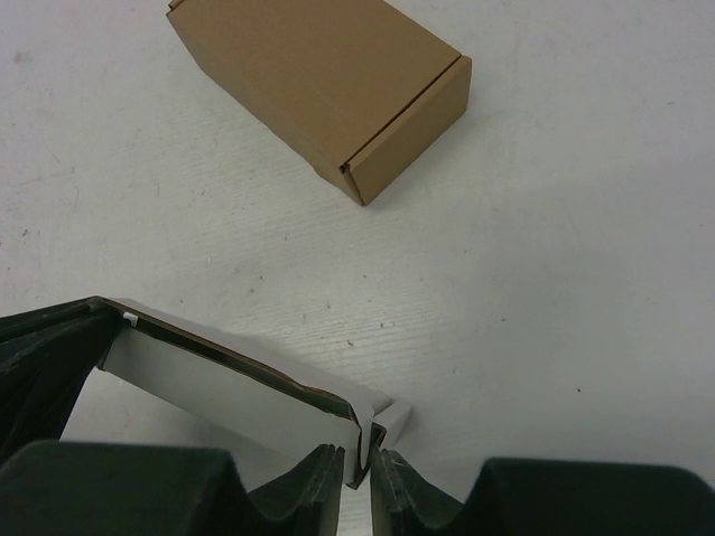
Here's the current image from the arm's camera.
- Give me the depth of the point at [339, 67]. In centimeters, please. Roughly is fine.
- Looks like 24 centimeters.
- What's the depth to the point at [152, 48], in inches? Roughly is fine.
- 14 inches from the camera.
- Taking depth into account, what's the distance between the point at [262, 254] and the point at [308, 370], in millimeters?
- Approximately 80 millimeters.
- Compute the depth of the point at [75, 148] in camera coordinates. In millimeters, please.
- Somewhere near 335 millimeters.
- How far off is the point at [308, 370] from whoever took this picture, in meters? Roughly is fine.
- I'd say 0.25 meters.
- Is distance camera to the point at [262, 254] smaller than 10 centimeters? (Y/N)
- N
